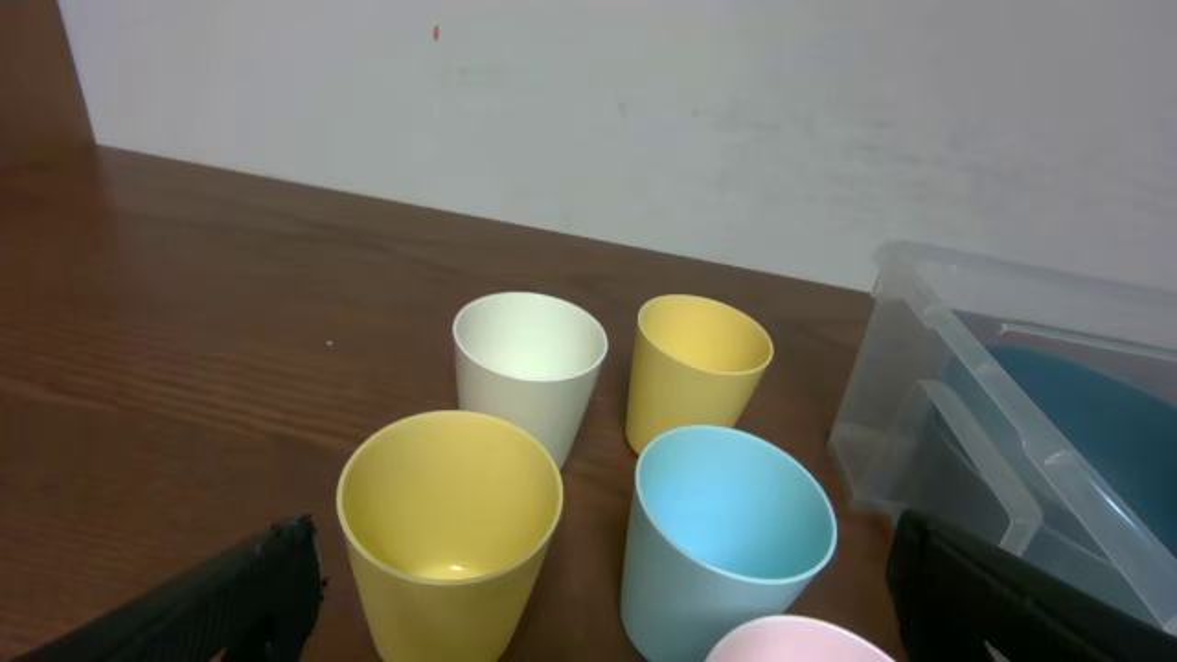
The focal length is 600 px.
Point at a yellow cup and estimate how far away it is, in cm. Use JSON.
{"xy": [705, 346], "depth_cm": 35.8}
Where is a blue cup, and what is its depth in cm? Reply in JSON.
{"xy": [732, 525], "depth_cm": 27.1}
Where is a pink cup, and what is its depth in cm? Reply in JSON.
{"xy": [802, 631], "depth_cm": 20.2}
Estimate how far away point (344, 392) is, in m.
0.360
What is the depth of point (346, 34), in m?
0.521
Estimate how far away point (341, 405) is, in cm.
35.0
